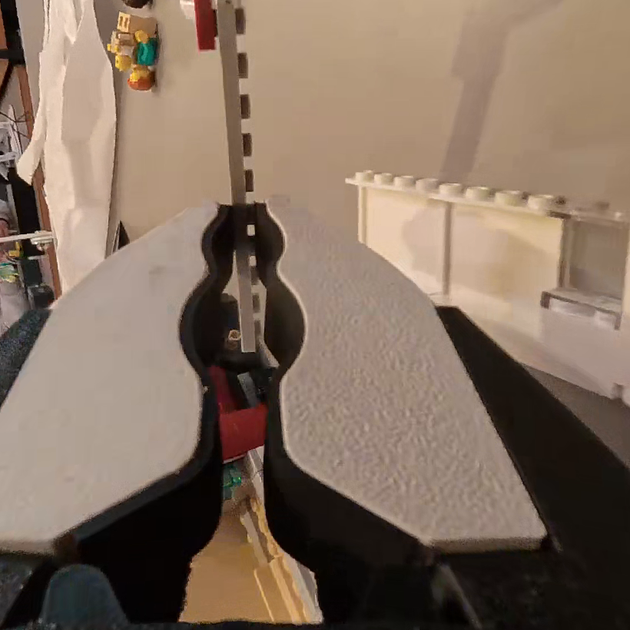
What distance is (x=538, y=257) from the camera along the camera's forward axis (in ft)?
0.431

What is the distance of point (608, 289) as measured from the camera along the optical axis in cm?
12.4

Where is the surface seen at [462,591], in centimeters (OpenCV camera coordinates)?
(1.3, 2.6, 6.5)

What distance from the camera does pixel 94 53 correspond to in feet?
1.065

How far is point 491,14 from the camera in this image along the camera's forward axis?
0.130 m

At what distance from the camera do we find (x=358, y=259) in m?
0.108

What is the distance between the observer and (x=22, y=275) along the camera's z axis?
5.754 feet

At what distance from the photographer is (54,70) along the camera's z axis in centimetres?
46.5

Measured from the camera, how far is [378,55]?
0.161 m

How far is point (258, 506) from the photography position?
0.236 metres
